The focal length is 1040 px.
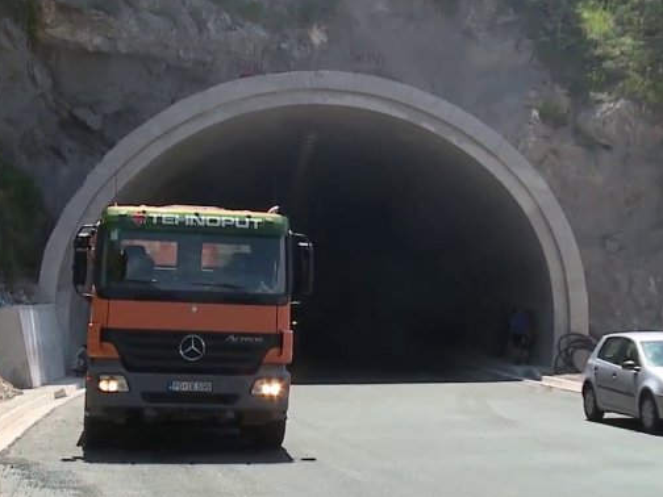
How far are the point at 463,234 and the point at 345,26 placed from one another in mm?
7807

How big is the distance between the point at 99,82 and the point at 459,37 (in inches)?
455

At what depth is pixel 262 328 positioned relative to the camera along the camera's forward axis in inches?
442

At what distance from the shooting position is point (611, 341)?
16.0 metres

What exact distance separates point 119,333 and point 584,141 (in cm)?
2159

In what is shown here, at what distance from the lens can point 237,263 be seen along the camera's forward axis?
11.5 meters

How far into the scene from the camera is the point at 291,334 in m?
11.4

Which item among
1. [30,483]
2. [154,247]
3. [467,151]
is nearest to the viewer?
[30,483]

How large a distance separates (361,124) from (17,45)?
952 centimetres

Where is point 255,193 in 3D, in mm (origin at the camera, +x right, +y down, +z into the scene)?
(-2635, -1901, 36203)

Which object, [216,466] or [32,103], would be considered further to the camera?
[32,103]

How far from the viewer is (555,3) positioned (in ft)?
112

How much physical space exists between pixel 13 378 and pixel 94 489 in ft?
36.1

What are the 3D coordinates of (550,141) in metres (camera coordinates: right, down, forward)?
(6.31, -3.09, 30.02)

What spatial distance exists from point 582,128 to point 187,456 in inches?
845

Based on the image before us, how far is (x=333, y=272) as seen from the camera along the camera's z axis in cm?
4505

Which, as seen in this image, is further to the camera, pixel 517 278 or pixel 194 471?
pixel 517 278

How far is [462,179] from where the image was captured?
96.2ft

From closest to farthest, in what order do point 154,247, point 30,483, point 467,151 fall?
1. point 30,483
2. point 154,247
3. point 467,151

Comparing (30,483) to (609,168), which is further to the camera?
(609,168)

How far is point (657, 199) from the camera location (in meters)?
29.2

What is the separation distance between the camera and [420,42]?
110 feet

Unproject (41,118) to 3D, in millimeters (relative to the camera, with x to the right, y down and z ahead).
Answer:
(-8166, -3647, 29265)
